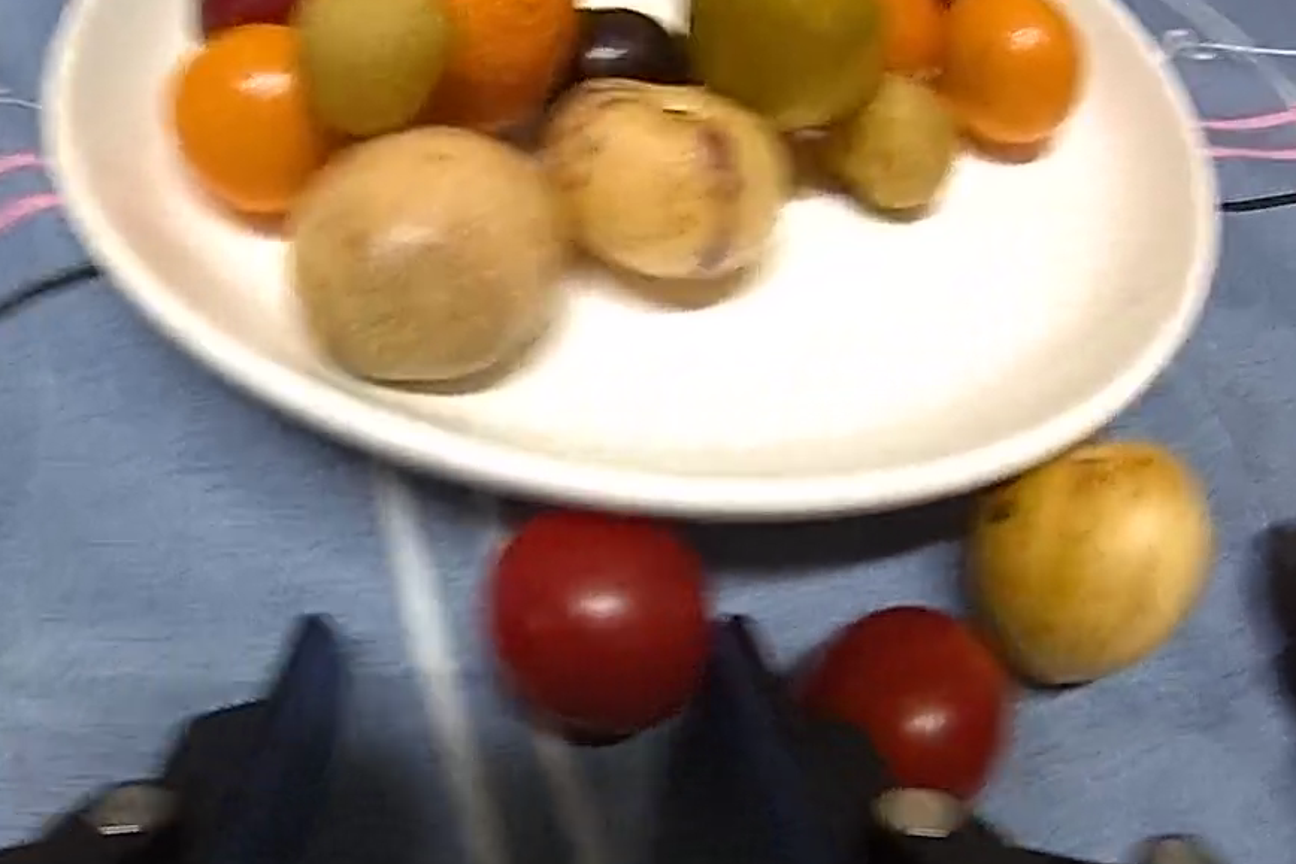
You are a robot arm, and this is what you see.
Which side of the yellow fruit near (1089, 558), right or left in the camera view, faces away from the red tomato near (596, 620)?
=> right
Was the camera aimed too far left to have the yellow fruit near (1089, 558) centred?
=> yes
